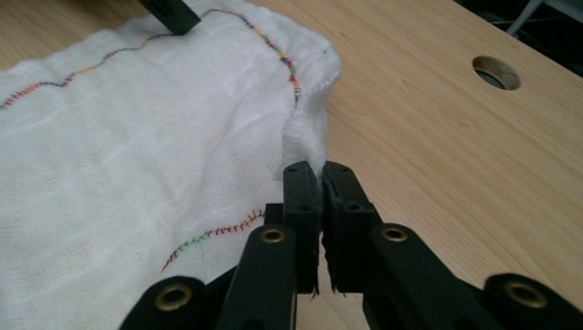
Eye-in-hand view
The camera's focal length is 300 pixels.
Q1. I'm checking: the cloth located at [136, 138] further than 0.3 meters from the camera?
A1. no

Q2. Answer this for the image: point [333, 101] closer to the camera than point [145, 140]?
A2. no

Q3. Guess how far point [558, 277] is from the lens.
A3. 0.181 meters

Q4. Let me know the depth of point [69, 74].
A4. 0.202 meters

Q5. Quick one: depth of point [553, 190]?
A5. 0.219 meters

